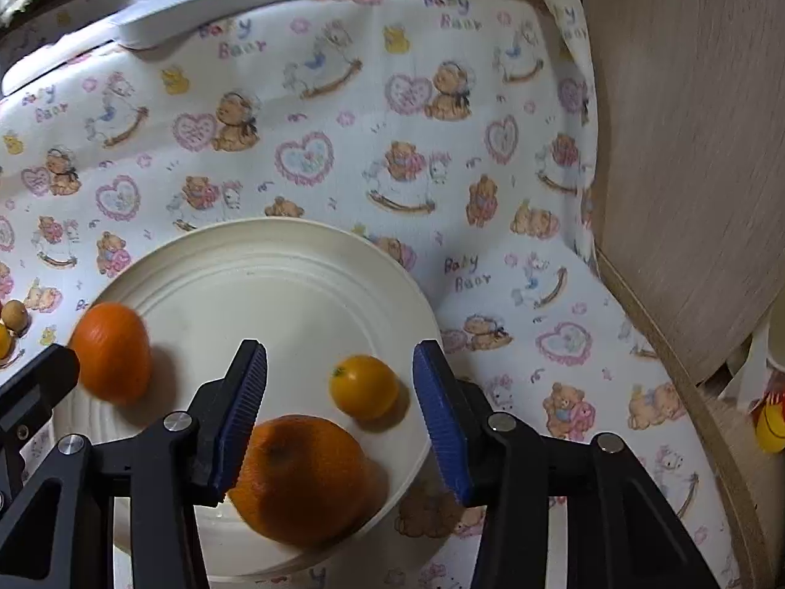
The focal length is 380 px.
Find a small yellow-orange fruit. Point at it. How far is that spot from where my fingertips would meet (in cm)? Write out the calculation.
Where the fingertips would meet: at (343, 355), depth ≈ 12.9 cm
Small yellow-orange fruit: at (364, 386), depth ≈ 14.1 cm
Forward = object depth - fingertip depth = 14.1 - 12.9 = 1.2 cm
Right of the fingertips ≈ 0.8 cm
Down from the fingertips ≈ 1.6 cm
Straight-line distance = √(forward² + right² + down²) = √(1.2² + 0.8² + 1.6²) = 2.2 cm
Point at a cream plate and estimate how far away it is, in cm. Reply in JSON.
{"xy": [291, 261], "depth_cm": 22.0}
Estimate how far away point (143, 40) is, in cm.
16.0
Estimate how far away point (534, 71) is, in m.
0.212
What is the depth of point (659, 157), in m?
0.156
